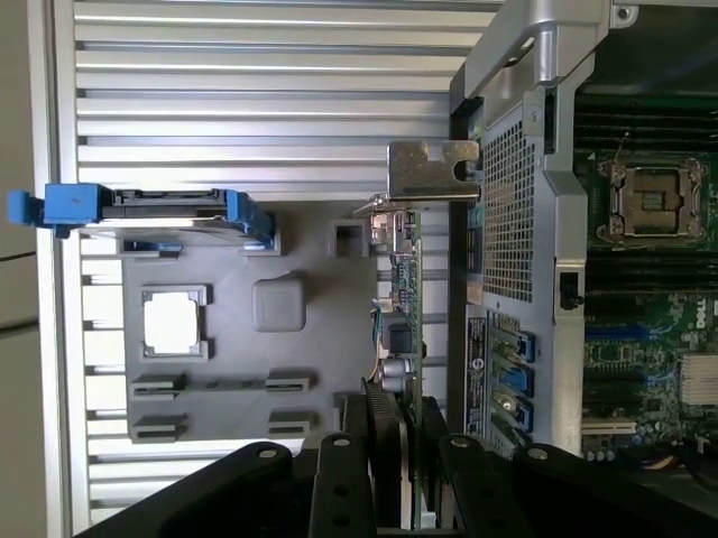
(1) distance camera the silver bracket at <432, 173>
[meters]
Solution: The camera is 0.138 m from the silver bracket at <432, 173>.
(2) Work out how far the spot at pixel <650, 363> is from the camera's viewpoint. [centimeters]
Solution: The depth is 39.1 cm.
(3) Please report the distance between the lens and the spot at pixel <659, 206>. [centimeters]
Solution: Around 38.3 cm.
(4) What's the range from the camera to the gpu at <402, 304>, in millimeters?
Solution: Around 170 mm.
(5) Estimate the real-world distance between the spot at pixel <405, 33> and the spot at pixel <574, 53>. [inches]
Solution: Roughly 7.9 in in a straight line.
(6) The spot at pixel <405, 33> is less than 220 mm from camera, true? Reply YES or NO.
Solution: NO
